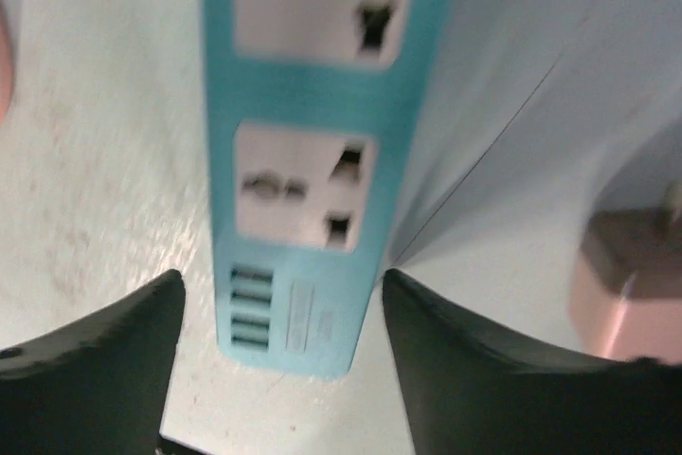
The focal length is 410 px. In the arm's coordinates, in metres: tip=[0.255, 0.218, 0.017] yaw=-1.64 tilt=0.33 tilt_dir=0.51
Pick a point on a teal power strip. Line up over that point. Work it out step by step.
Teal power strip: at (305, 189)
Where the gripper would land: (281, 277)
Gap right in the image ≈ 0.012 m
Gap up in the image ≈ 0.049 m
Image right, in the arm's axes = (cos(yaw), sin(yaw)) = (cos(-1.64), sin(-1.64)) = (-0.069, -0.998)
Image up, in the arm's axes = (-sin(yaw), cos(yaw)) = (0.998, -0.069)
Move = gap right × image right + gap up × image up = 0.012 × (-0.069, -0.998) + 0.049 × (0.998, -0.069) = (0.048, -0.015) m
Target = tip + move = (0.255, 0.218) + (0.048, -0.015) = (0.303, 0.203) m
Distance to move = √(0.048² + (-0.015)²) = 0.050 m
Already lined up (within 0.02 m)? 0.050 ≥ 0.02, so no
